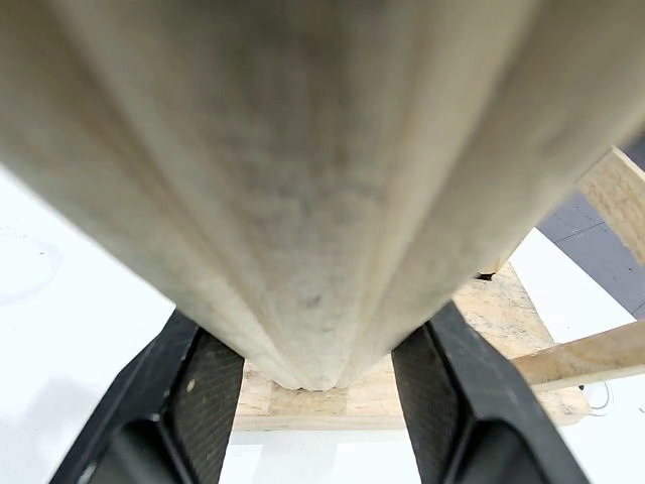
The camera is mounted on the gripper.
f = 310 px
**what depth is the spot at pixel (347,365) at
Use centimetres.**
It's about 8.0 cm away.

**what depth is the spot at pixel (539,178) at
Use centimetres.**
It's about 4.1 cm away.

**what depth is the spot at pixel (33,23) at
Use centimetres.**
It's about 3.0 cm away.

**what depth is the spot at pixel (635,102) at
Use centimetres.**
It's about 3.4 cm away.

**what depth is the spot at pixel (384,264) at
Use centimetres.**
It's about 5.4 cm away.

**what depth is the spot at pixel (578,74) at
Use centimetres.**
It's about 3.2 cm away.

